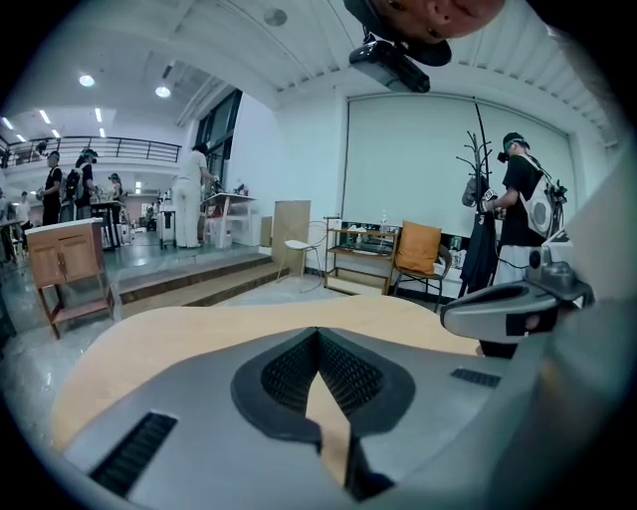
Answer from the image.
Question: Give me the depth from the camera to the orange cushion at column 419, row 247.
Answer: Approx. 1.21 m

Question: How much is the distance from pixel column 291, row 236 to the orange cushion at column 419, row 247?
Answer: Approx. 1.54 m

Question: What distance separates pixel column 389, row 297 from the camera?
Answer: Approx. 0.54 m

